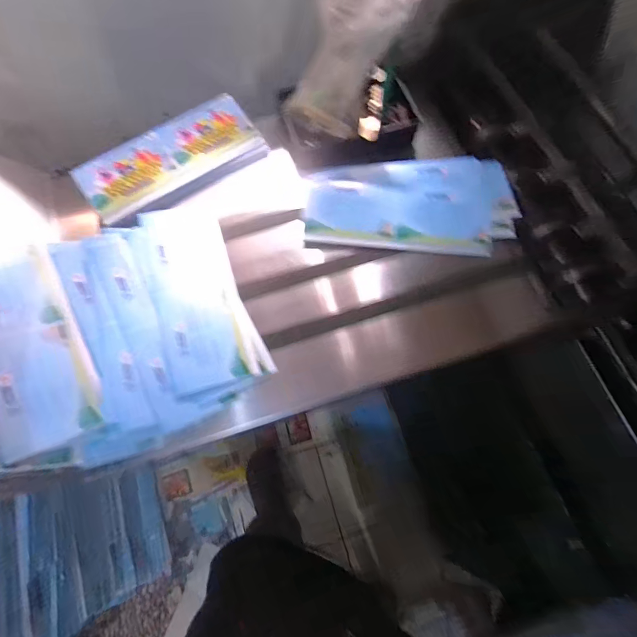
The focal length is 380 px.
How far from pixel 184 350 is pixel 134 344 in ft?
0.23

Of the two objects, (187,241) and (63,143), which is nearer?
(187,241)

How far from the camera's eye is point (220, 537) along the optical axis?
48.77 inches

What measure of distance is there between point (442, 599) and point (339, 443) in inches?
21.06

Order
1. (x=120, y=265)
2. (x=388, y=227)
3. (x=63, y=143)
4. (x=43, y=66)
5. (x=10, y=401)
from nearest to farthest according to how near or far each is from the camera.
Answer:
1. (x=10, y=401)
2. (x=120, y=265)
3. (x=388, y=227)
4. (x=43, y=66)
5. (x=63, y=143)

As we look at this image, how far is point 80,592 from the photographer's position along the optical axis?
30.00 inches

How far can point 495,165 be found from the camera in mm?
649

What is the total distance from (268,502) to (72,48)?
4.222 feet

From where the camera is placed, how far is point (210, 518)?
49.28 inches

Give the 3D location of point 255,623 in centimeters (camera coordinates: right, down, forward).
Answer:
(-8.6, 41.8, 52.5)

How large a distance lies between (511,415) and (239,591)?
68.9cm

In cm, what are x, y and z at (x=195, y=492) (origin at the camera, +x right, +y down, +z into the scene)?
(-40.7, 57.5, 126.6)

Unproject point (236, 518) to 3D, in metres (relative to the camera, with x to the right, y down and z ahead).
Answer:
(-0.271, 0.659, 1.261)

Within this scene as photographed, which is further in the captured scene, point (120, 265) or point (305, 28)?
point (305, 28)

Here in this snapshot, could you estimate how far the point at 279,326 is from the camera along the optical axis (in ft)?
4.92

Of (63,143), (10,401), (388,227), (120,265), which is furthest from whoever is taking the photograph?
(63,143)

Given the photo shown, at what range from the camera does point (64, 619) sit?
694 millimetres

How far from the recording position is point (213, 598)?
20.83 inches

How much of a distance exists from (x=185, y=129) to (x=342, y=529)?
1.23 m

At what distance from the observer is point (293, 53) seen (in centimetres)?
80.4

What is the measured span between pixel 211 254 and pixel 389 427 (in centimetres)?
96.1

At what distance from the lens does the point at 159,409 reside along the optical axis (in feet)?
1.66
